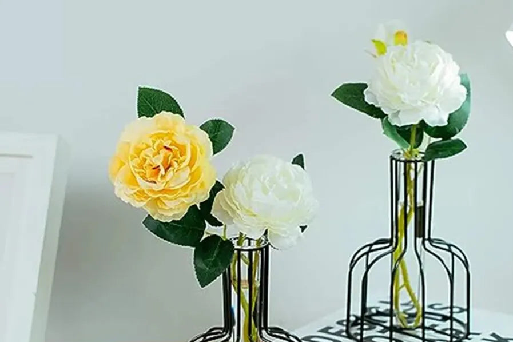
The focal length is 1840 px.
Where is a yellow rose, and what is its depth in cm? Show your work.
Location: (162, 166)
Edge pixels: (128, 124), (195, 203)
Apparent span = √((195 - 128)² + (203 - 124)²) = 104 px
Actual span ≈ 8.8 cm
Distance = focal length · actual span / apparent span = 1840 · 8.8 / 104 = 155.7 cm
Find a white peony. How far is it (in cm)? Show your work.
Location: (267, 200)
Edge pixels: (220, 191), (316, 210)
Apparent span = √((316 - 220)² + (210 - 191)²) = 98 px
Actual span ≈ 8.5 cm
Distance = focal length · actual span / apparent span = 1840 · 8.5 / 98 = 159.6 cm
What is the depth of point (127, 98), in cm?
186.7
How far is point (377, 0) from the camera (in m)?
1.851
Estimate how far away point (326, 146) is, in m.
1.878
